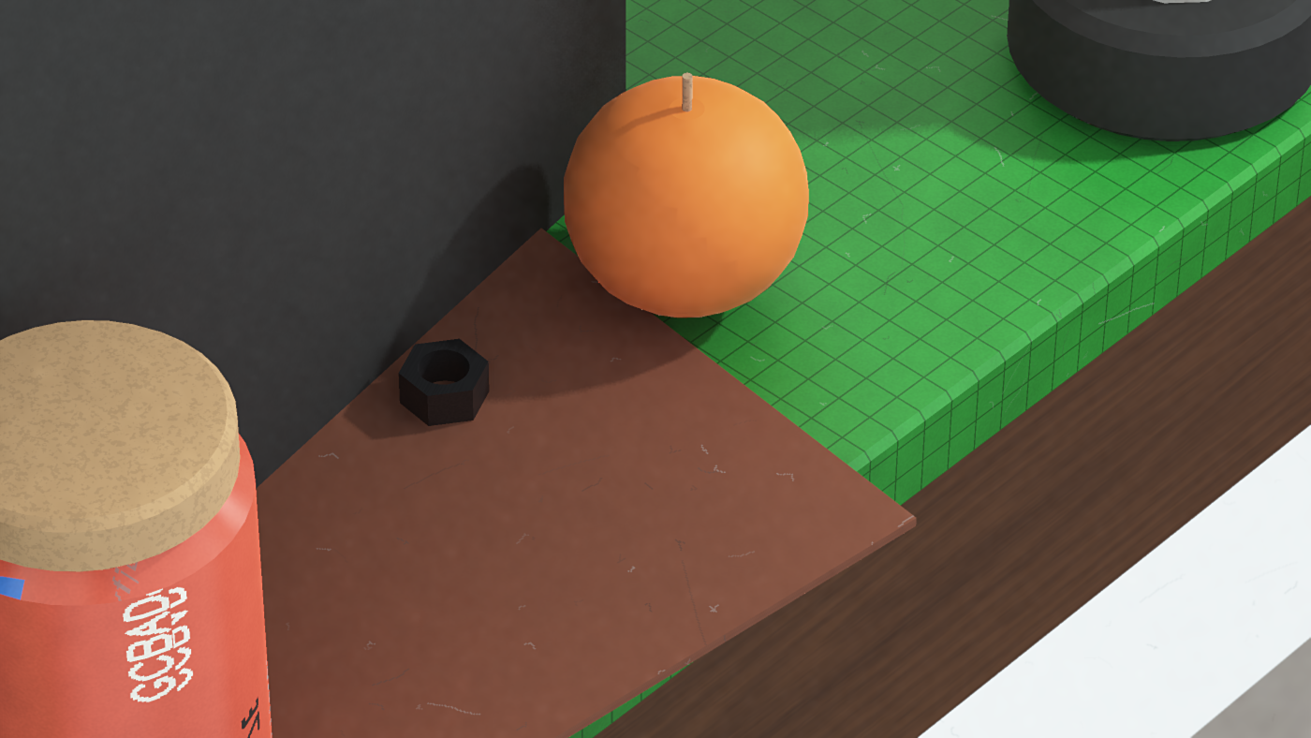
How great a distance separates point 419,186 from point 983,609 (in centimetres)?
117.0

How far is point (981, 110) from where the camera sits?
1.299 m

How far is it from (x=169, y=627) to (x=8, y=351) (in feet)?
0.227

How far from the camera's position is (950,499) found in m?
2.392

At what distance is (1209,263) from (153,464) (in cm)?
37.0

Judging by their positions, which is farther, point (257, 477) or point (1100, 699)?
point (257, 477)

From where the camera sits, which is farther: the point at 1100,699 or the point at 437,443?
the point at 437,443

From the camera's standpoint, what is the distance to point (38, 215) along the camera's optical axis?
1058 millimetres

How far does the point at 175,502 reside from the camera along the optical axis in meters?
1.011

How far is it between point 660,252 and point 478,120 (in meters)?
0.056

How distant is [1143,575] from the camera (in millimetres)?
519

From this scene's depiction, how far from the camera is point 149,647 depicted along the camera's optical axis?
1.027 m

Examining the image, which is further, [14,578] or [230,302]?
[230,302]

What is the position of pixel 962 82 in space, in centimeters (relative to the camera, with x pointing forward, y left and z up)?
(130.8, -8.1, 7.6)

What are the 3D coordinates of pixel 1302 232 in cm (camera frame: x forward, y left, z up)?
(254.3, -33.3, 7.0)

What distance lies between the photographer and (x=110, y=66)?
3.475 feet

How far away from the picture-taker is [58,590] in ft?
3.329
